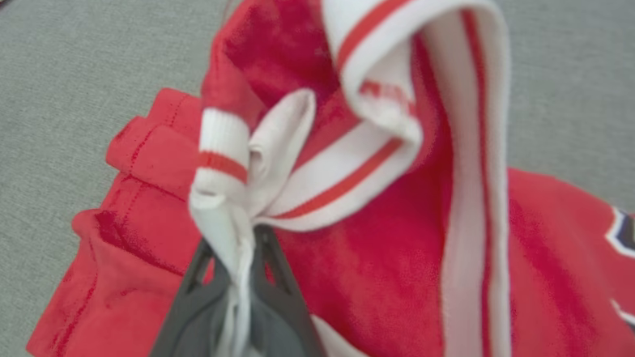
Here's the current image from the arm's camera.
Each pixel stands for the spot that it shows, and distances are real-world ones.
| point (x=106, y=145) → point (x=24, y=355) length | 0.128 m. |
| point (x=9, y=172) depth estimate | 0.226 m. |
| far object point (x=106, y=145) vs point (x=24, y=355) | Point (x=106, y=145). |
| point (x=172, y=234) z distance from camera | 0.189 m. |
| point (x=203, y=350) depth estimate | 0.066 m. |
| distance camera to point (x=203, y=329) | 0.070 m. |
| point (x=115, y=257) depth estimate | 0.175 m. |
